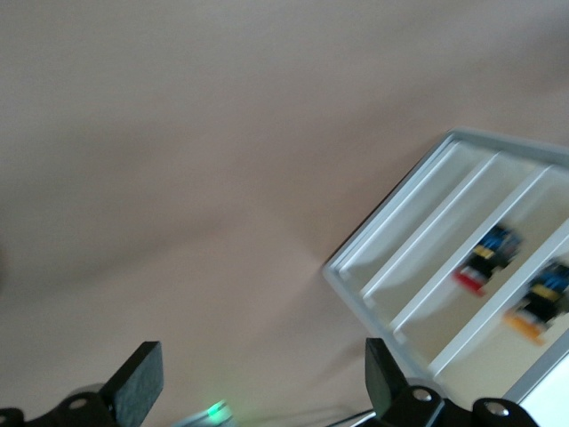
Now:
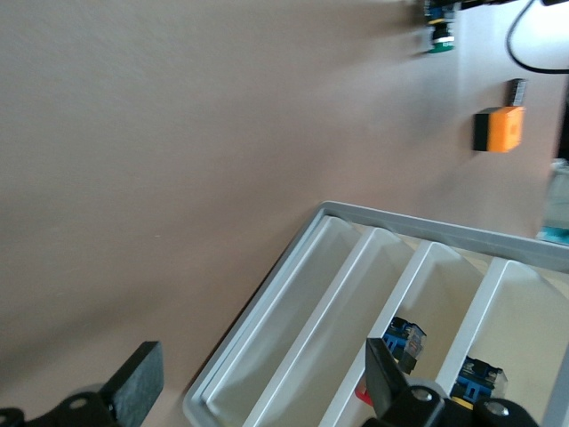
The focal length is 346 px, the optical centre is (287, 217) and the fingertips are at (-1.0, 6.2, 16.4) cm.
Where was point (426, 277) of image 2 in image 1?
[539, 194]
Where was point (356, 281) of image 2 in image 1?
[472, 195]
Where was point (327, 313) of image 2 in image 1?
[442, 216]
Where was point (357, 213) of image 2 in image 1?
[483, 138]
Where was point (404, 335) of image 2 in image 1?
[501, 239]
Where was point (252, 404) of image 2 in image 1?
[373, 277]
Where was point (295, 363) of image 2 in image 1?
[412, 249]
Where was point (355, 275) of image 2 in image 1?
[471, 189]
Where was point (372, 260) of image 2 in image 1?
[490, 177]
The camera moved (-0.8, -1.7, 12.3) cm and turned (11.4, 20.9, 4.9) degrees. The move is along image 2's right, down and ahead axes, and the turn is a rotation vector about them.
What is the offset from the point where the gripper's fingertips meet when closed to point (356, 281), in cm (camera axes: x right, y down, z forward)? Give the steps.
Match in image 1: (472, 195)
Lens distortion: small
Corrected for the turn = (472, 195) rotated by (-11.4, -20.9, -4.9) degrees = (332, 254)
Shift in y = 254 - 281 = -27 px
Pixels from centre = 254 - 217 = 37 px
Depth = (focal length * move down - pixels from centre * move ahead) / shift = (346 * (-1.7) - 37 * 12.3) / (-27) = (-588.2 - 455.1) / (-27) = -1043.3 / (-27) = 38.6 cm
Right of the camera = (x - centre x) * depth / focal length = (356 - 287) * 38.6 / 346 = 7.7 cm
Down from the camera = (y - centre y) * depth / focal length = (281 - 217) * 38.6 / 346 = 7.1 cm
Offset = (right, down, depth) - fingertips = (7.7, 7.1, 38.6) - (-1.0, 6.2, 16.4) = (8.7, 0.9, 22.2) cm
Would closing now pinch that exact spot? no
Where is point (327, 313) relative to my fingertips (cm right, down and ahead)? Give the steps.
Match in image 1: (442, 216)
Lens distortion: small
Corrected for the turn = (442, 216) rotated by (-11.4, -20.9, -4.9) degrees = (310, 276)
Shift in y = 276 - 313 = -37 px
Pixels from centre = 276 - 217 = 59 px
Depth = (focal length * move down - pixels from centre * move ahead) / shift = (346 * (-1.7) - 59 * 12.3) / (-37) = (-588.2 - 725.7) / (-37) = -1313.9 / (-37) = 35.5 cm
Right of the camera = (x - centre x) * depth / focal length = (327 - 287) * 35.5 / 346 = 4.1 cm
Down from the camera = (y - centre y) * depth / focal length = (313 - 217) * 35.5 / 346 = 9.8 cm
Offset = (right, down, depth) - fingertips = (4.1, 9.8, 35.5) - (-1.0, 6.2, 16.4) = (5.1, 3.6, 19.1) cm
Would closing now pinch that exact spot? no
